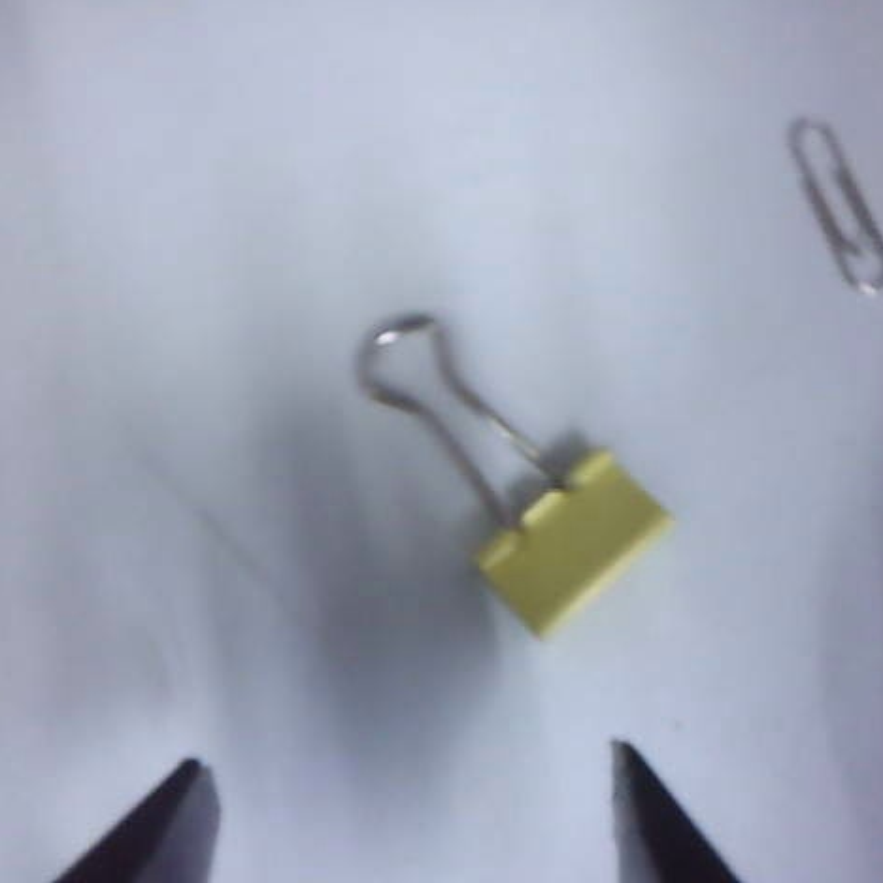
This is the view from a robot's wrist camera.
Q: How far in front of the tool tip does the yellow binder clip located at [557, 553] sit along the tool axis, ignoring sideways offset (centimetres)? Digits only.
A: 3.3
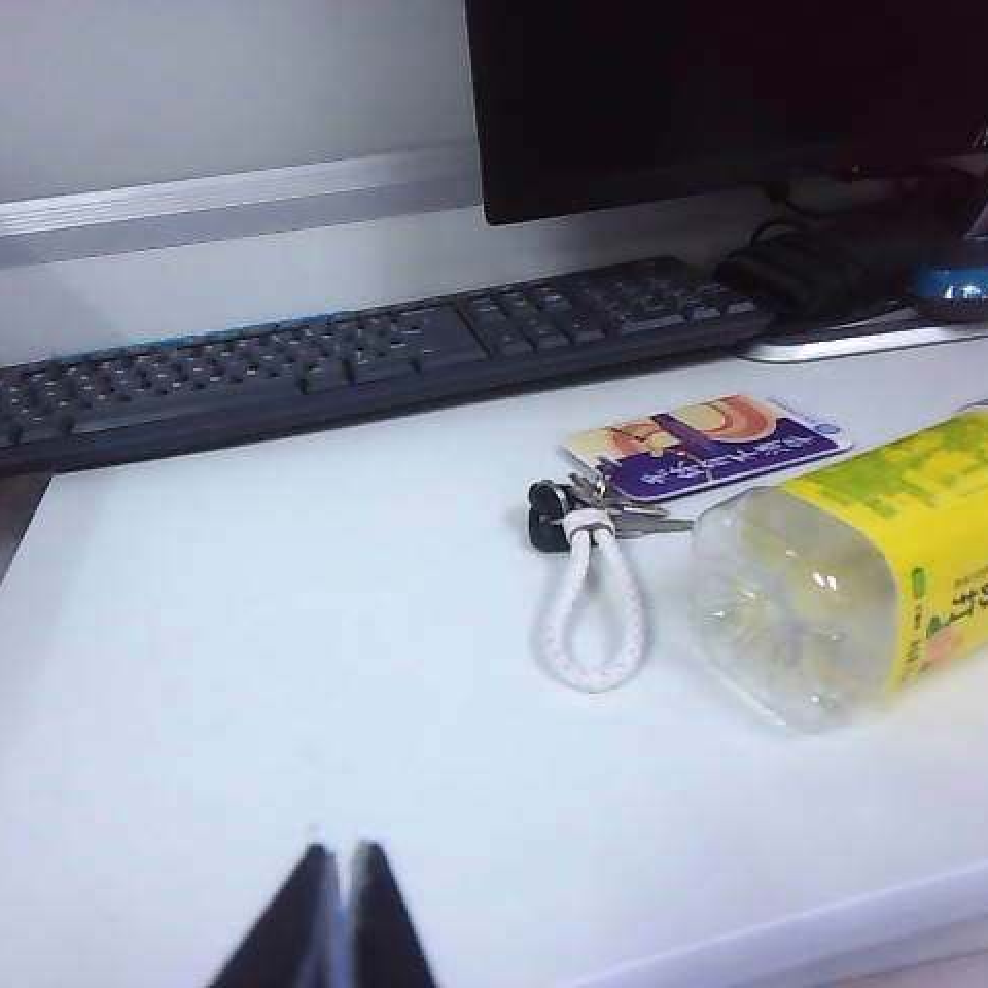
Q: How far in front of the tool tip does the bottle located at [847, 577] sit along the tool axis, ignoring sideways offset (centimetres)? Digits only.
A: 12.9
